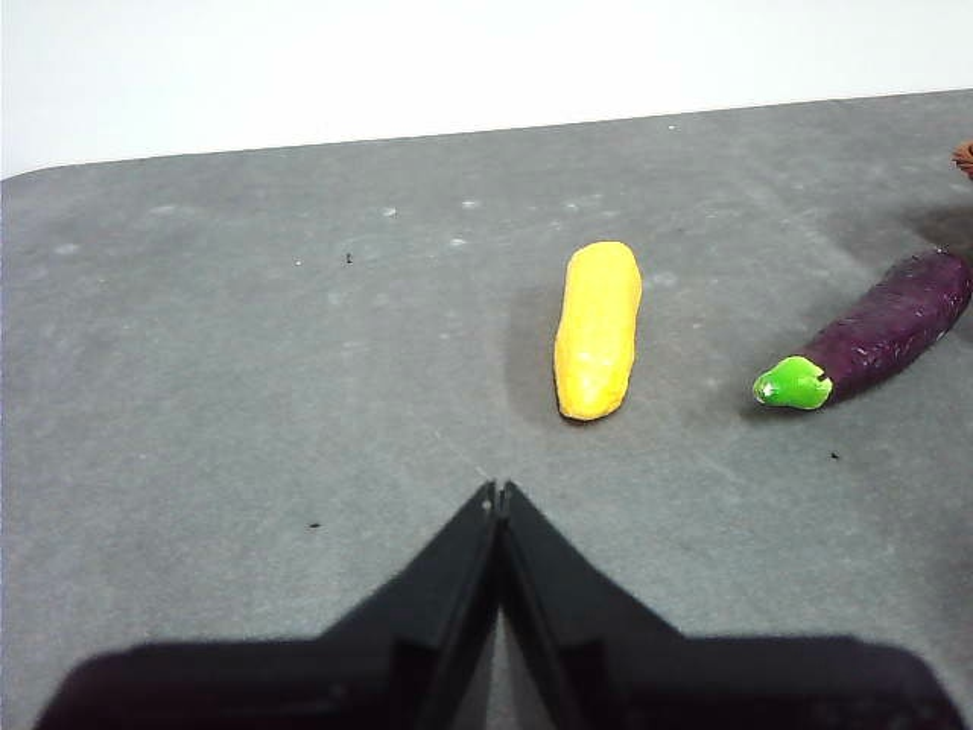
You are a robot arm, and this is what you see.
<question>Which lateral direction should the end effector move to get clear of the yellow corn cob?</question>
<answer>Left</answer>
<question>Pick the yellow corn cob as your reference: is the purple eggplant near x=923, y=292 to the left or to the right in the frame?</question>
<answer>Right</answer>
